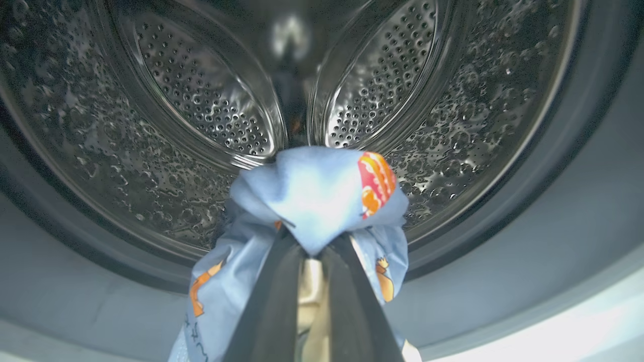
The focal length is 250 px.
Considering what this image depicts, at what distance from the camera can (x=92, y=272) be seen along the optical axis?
0.156m

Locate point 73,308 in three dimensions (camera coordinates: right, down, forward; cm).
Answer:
(-14.7, 7.9, 13.7)

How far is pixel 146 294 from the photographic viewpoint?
180 millimetres

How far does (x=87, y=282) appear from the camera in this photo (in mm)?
150

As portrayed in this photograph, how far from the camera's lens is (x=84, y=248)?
158 mm

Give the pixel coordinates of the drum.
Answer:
(202, 100)

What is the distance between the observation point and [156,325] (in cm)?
17.2

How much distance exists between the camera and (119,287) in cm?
16.8

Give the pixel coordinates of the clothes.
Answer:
(311, 196)

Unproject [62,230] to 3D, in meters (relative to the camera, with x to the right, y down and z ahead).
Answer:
(-0.164, 0.035, 0.147)

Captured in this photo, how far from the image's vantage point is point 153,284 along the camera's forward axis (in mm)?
189

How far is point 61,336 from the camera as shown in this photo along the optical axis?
0.127 meters
